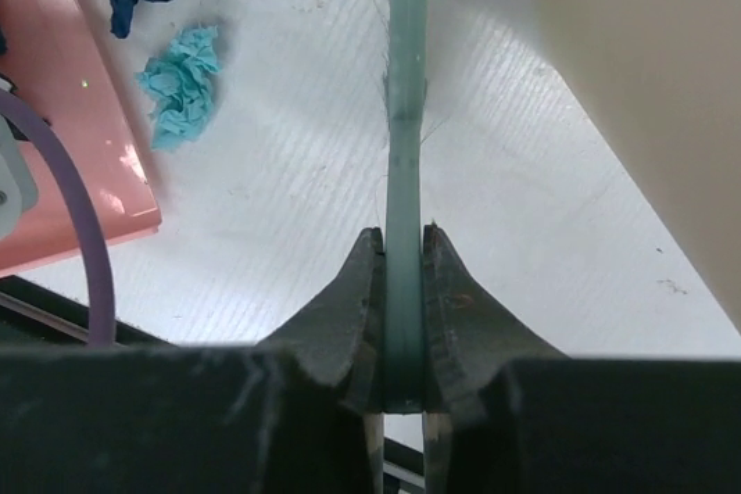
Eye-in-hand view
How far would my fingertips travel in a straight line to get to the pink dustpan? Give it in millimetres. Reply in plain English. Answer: 240 millimeters, roughly.
